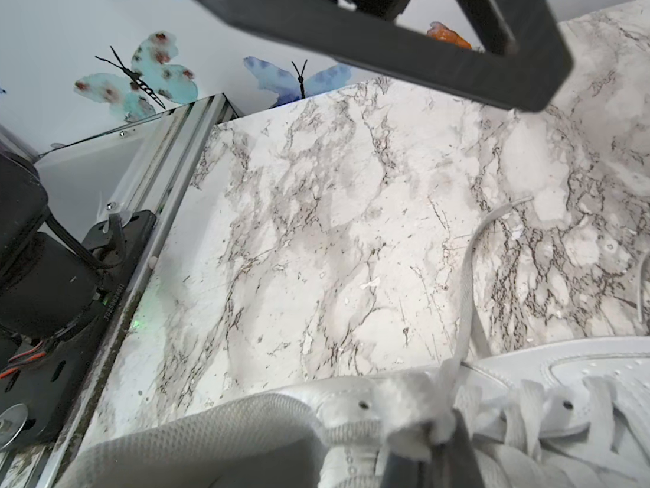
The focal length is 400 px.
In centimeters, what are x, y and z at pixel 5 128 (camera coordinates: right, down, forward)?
(-40.9, -14.8, 63.3)

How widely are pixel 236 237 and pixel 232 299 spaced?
2.60 inches

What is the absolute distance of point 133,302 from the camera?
39.1 centimetres

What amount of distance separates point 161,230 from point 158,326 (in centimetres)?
10.8

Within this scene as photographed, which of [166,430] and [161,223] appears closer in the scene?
[166,430]

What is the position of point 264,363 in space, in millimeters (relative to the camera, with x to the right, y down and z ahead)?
(-37, 75, 297)

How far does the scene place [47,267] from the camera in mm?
357

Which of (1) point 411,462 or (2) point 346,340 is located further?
(2) point 346,340

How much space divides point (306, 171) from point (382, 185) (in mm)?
90

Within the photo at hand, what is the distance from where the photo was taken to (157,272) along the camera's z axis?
0.406 m

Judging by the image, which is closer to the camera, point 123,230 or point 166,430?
point 166,430

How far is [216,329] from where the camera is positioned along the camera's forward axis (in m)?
0.335

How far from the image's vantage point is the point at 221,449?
181mm

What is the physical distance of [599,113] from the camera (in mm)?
292

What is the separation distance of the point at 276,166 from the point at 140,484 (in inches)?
12.08

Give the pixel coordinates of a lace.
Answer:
(466,291)

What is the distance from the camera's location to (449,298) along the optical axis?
0.260 metres

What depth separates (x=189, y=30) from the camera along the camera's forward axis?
1.730 feet
